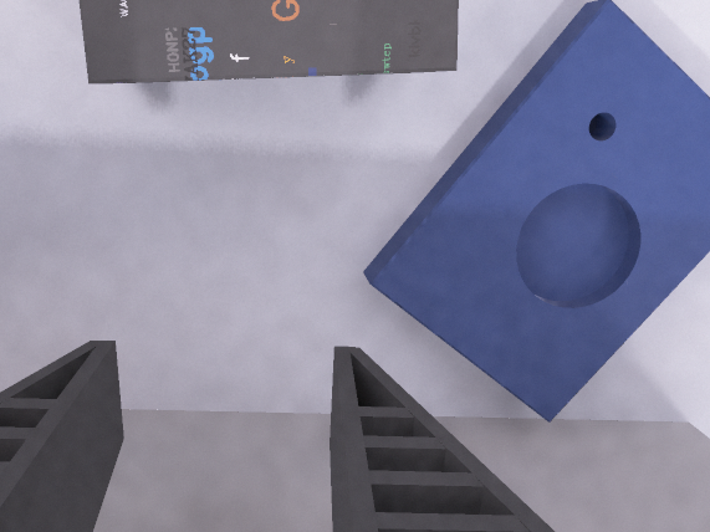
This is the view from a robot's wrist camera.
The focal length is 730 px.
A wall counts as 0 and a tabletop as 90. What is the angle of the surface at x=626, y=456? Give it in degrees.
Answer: 0°
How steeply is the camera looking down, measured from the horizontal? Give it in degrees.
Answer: 74°
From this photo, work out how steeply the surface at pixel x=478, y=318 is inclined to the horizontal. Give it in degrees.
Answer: 0°
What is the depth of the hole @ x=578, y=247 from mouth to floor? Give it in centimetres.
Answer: 0.5 cm
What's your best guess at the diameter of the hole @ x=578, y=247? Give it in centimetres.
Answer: 2.5 cm
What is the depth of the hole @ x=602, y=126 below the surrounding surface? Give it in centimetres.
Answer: 0.8 cm
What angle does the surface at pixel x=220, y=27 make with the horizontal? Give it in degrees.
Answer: 0°
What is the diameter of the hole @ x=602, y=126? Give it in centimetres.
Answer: 0.5 cm
